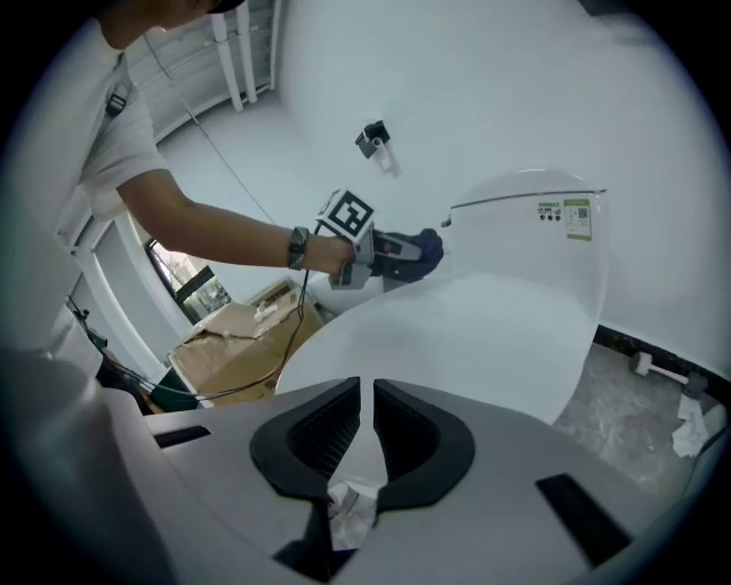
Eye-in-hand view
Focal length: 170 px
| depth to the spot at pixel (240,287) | 151.8 centimeters. |
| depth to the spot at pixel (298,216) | 159.9 centimeters. |
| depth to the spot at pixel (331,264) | 28.3 centimeters. |
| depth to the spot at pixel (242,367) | 67.7 centimeters. |
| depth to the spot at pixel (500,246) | 34.0 centimeters. |
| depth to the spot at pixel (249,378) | 69.8 centimeters. |
